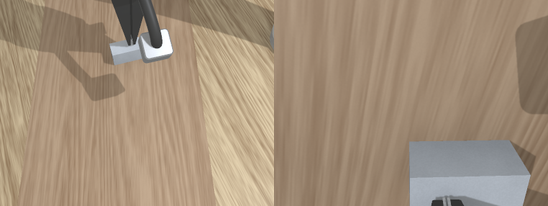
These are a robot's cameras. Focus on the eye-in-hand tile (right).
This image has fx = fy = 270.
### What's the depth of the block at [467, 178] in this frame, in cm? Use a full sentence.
The block at [467, 178] has a depth from the camera of 10.1 centimetres.

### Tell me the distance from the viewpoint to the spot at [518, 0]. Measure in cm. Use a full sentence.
Seen from the camera, the spot at [518, 0] lies at a depth of 9.6 centimetres.

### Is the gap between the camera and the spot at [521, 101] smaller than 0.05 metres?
Nope.

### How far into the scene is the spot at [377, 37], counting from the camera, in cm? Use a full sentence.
The spot at [377, 37] is at a depth of 10.1 centimetres.

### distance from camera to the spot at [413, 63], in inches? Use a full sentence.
The distance between the lens and the spot at [413, 63] is 4.2 inches.

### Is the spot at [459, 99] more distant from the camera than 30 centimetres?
Nope.

